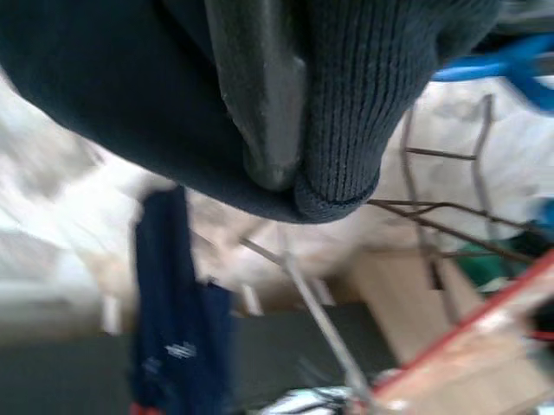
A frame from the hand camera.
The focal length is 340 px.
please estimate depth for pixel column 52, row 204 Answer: 964 millimetres
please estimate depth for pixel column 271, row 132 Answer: 67 millimetres
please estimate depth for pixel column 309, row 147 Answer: 67 millimetres
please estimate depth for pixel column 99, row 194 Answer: 986 millimetres
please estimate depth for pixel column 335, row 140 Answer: 65 millimetres
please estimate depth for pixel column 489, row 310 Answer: 663 millimetres
